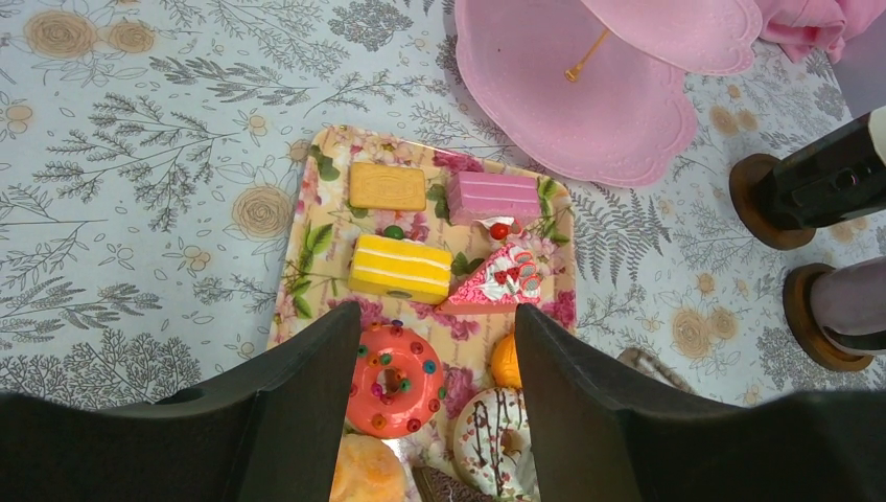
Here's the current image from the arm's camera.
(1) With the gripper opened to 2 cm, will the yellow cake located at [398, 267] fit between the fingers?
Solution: No.
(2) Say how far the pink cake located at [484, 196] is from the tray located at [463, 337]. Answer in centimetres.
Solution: Approximately 10.4 cm.
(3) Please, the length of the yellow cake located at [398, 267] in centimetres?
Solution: Approximately 6.4 cm.
